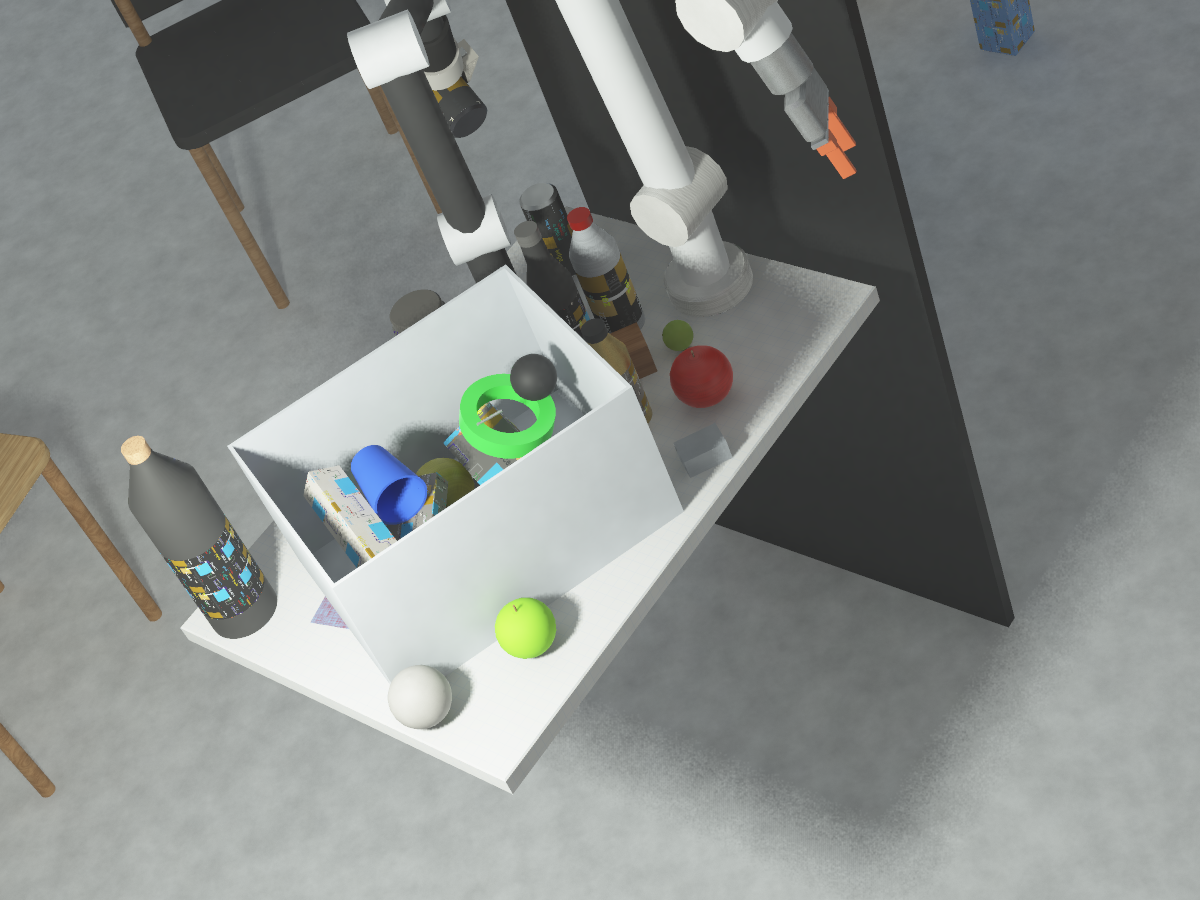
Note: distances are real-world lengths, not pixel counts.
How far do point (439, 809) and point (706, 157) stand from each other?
48.95 inches

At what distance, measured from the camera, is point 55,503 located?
13.541ft

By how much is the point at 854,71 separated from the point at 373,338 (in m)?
1.85

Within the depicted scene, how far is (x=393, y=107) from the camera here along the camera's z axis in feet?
8.21

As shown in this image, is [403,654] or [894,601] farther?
[894,601]

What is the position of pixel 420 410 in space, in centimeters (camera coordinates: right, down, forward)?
(-22.2, -4.9, 261.3)

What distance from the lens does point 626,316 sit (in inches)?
107.08

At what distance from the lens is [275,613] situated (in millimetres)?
2600

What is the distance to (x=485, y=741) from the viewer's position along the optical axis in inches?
93.24

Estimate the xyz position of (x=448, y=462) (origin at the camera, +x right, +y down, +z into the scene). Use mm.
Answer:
(-185, 15, 2580)

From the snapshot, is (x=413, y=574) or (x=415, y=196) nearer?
(x=413, y=574)

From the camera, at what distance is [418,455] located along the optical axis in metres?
2.65

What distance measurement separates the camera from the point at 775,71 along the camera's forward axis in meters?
2.30

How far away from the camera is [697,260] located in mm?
2682

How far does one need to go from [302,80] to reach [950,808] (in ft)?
6.18

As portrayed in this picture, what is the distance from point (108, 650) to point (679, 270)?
5.212 ft

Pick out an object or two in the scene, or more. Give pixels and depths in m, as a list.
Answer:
- bottle (602,273): 2.662 m

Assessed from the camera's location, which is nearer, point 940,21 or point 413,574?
point 413,574
